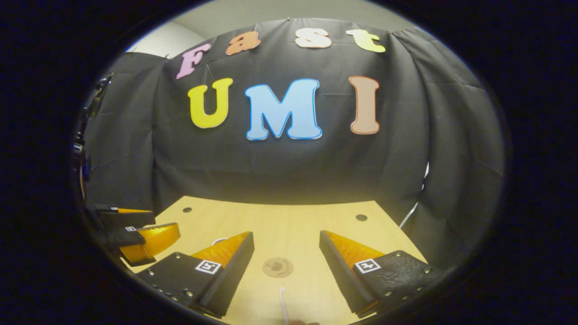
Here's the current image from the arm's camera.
Would you say the spot at (282, 118) is behind the round brown coaster at (277, 267), depth-wise, from the camera's view? Answer yes or no.
Answer:
yes
How far does the spot at (276, 201) sit from the round brown coaster at (277, 267), in centimeters?
Answer:
46.9 cm
Distance of the black cloth wall at (280, 167) relative to the spot at (187, 128), in centimeters?
Answer:
60.8 cm
I want the depth gap: how far behind the spot at (283, 58) is the spot at (276, 201), in centimeters?
Answer:
26.5 cm
